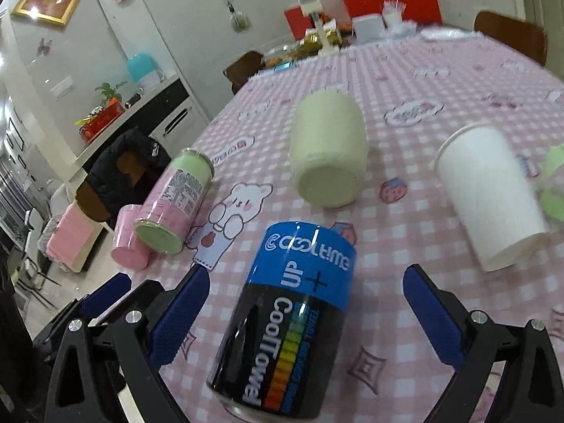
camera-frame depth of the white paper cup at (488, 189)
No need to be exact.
118 mm.

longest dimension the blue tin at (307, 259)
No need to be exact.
56 mm.

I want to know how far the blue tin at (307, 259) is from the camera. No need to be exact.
124 mm.

